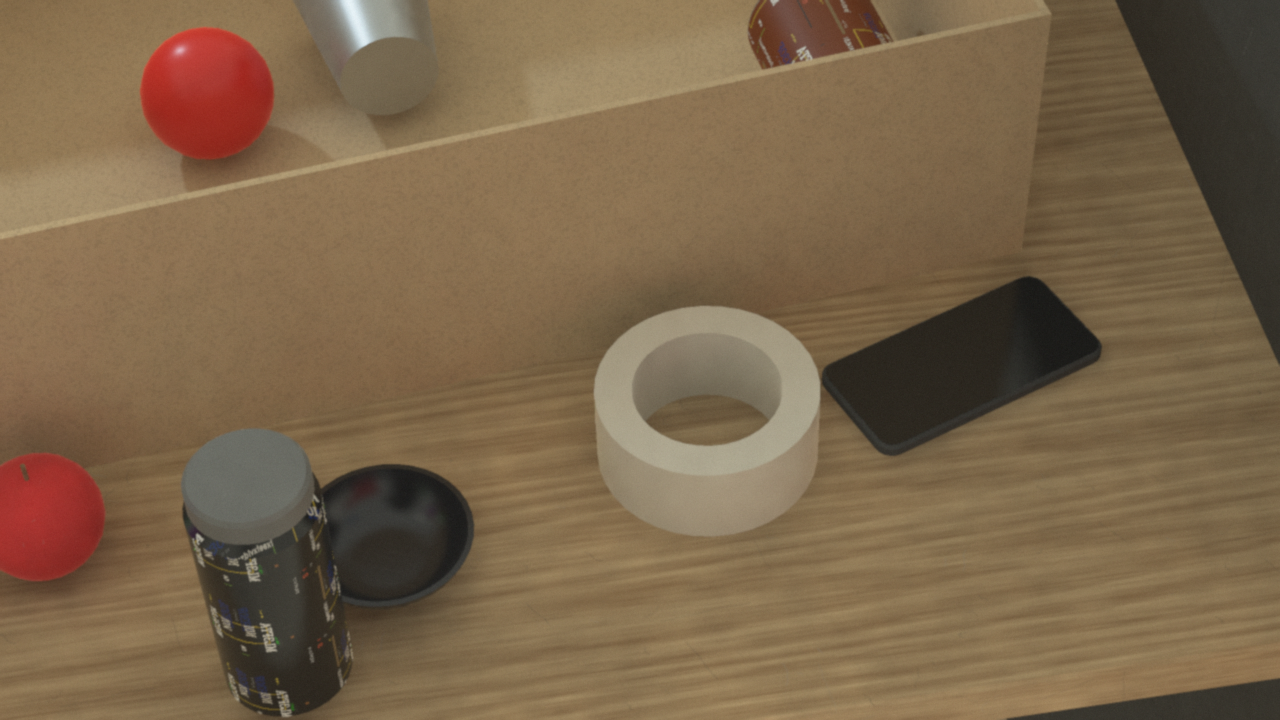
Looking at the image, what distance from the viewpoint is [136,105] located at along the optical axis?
4.759 ft

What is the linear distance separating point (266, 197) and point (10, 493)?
0.191m

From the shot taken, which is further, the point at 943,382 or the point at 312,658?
the point at 943,382

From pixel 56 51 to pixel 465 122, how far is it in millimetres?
263

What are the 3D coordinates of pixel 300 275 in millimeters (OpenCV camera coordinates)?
(-168, -42, 1211)

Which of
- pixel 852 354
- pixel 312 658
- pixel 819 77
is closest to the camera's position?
pixel 312 658

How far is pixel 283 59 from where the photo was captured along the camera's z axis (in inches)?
58.07

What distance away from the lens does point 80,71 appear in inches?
57.97

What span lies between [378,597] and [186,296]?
0.575 ft

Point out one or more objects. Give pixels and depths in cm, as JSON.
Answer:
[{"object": "jar", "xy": [267, 571], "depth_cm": 107.1}]

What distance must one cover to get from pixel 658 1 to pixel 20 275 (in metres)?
0.494

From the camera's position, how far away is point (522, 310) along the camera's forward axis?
4.180 ft

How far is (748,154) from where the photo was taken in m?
1.239

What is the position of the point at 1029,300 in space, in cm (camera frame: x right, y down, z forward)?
(21.0, -3.2, 131.8)

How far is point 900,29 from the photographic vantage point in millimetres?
1462

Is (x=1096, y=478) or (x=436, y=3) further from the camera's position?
(x=436, y=3)

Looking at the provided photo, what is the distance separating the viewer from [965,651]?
3.854ft

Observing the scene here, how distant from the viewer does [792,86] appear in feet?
3.980
